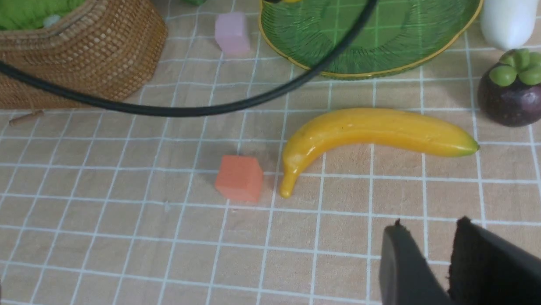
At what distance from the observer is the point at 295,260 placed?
0.370 metres

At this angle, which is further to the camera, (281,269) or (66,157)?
(66,157)

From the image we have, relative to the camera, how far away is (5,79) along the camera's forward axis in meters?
0.483

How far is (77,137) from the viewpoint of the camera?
0.507m

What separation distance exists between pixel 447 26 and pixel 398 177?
0.187 metres

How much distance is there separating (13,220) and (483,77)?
532 millimetres

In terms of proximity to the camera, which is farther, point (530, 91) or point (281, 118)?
point (281, 118)

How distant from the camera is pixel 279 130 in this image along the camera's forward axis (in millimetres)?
442

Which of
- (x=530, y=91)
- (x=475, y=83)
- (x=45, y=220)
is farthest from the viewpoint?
(x=45, y=220)

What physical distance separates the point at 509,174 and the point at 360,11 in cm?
25.8

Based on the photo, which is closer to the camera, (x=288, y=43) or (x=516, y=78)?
(x=516, y=78)

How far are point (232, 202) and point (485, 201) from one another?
23.9 centimetres

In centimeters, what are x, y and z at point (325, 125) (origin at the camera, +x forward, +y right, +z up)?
(39.1, 5.4, 2.6)

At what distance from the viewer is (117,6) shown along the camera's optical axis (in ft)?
1.470

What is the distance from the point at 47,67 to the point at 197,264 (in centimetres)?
27.7

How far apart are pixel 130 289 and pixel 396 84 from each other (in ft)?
1.146

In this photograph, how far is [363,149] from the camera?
1.334 feet

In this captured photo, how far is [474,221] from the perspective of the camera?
0.348 m

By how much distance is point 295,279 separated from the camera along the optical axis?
36.3 centimetres

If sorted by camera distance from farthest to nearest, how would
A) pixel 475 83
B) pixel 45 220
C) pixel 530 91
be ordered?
1. pixel 45 220
2. pixel 475 83
3. pixel 530 91

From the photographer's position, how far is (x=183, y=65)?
0.522 m

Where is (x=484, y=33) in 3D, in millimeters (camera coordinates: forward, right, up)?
(409, 219, 122)

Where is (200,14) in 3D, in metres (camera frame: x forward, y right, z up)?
(0.561, -0.097, 0.193)
